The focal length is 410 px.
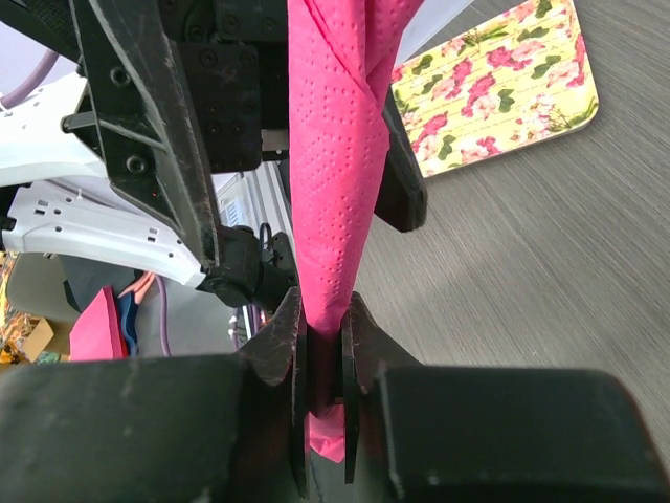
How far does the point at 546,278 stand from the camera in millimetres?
391

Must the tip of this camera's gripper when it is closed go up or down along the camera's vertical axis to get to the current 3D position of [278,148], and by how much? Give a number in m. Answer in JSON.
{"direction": "up", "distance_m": 0.066}

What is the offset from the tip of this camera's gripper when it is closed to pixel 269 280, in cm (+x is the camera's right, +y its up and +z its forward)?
(-8.6, -2.1, 39.6)

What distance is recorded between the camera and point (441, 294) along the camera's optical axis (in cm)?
45.1

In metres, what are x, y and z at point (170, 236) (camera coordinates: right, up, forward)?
(-0.187, 0.016, 0.459)

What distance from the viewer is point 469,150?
0.493 metres

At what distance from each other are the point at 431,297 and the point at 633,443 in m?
0.437

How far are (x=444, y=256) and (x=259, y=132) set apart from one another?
1.102 ft

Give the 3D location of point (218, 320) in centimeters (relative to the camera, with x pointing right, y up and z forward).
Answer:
(-19.6, -11.4, 67.7)

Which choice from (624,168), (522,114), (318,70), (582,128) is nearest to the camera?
(318,70)

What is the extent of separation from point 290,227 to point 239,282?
0.178 metres

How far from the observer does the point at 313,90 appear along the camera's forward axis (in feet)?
0.237

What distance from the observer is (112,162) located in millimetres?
149

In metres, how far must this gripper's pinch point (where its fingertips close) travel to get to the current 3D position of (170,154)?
0.072

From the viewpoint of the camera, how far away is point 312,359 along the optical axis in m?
0.112

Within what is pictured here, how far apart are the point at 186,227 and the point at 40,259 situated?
173.9 centimetres

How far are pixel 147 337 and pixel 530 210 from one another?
0.699 meters

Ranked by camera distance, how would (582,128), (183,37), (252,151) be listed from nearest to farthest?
(183,37) → (252,151) → (582,128)

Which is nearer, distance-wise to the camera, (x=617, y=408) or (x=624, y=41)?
(x=617, y=408)

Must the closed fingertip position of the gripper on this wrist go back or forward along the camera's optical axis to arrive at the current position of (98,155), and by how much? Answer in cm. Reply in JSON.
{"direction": "forward", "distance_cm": 13.4}

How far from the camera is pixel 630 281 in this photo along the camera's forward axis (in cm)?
34.8

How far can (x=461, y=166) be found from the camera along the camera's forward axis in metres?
0.492

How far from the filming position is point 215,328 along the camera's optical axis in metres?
0.675

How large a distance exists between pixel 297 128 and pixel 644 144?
0.430m

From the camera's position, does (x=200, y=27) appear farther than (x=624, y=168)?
No

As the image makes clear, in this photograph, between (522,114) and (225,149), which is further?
(522,114)

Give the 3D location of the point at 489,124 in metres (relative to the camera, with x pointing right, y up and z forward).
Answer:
(0.183, 0.152, 0.488)
